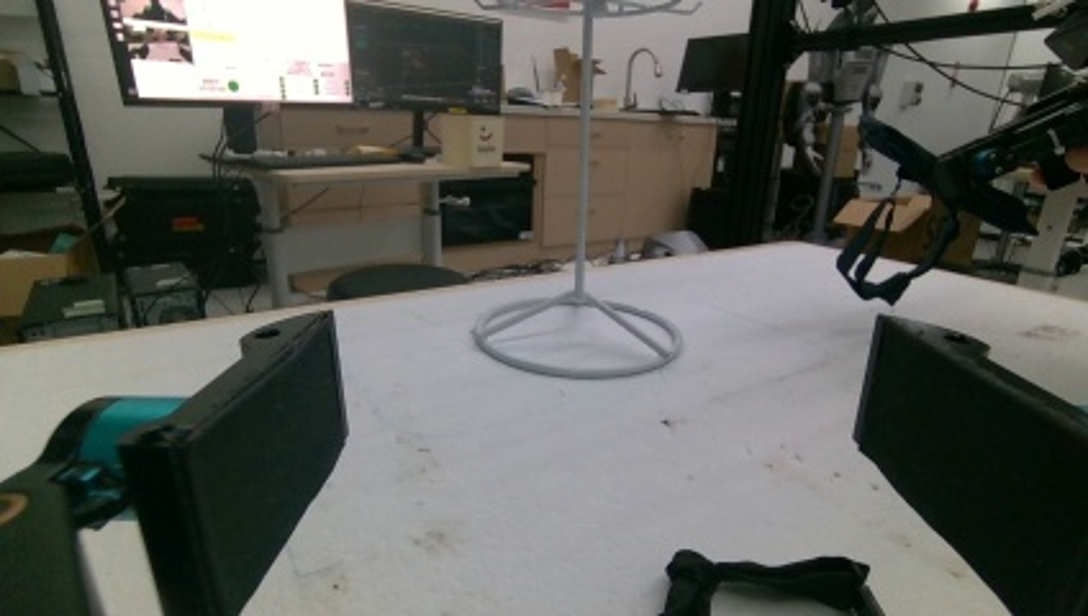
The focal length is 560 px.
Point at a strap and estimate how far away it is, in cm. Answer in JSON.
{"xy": [824, 578], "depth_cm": 16.5}
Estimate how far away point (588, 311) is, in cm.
42.6
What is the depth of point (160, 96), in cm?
133.7
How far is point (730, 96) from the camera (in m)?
3.502
